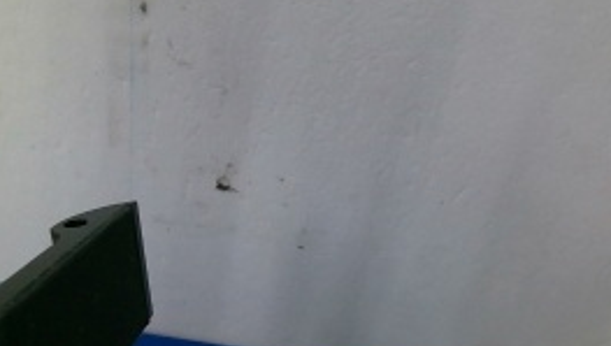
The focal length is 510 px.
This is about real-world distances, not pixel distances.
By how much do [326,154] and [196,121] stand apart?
5.5 centimetres

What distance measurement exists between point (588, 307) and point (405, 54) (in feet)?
0.464

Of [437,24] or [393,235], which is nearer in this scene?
[437,24]

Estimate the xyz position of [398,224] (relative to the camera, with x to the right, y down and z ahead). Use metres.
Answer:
(0.040, 0.022, 0.215)

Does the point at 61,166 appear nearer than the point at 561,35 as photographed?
No

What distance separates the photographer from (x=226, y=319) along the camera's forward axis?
9.20 inches

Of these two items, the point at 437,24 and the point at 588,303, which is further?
the point at 588,303

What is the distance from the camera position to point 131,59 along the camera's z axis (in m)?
0.208

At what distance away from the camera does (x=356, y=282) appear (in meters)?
0.223

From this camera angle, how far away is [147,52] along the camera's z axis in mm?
206

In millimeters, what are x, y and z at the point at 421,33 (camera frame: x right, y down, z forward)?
(45, -53, 195)

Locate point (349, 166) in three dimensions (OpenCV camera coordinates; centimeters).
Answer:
(1.9, -0.3, 21.0)

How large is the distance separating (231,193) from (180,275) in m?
0.046

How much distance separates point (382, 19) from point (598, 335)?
0.173 meters

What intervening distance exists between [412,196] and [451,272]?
0.041m

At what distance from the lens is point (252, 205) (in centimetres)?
21.8

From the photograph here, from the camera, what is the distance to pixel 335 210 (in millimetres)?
216

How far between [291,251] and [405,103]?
80mm

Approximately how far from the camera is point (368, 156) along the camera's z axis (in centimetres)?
20.9

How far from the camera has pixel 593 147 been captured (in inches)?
7.83

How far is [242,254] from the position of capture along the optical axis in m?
0.225
